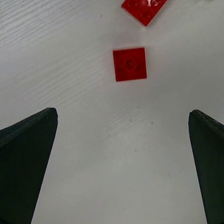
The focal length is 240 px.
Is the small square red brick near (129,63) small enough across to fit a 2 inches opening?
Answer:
Yep
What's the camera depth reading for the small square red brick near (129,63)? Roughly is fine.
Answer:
About 9 inches
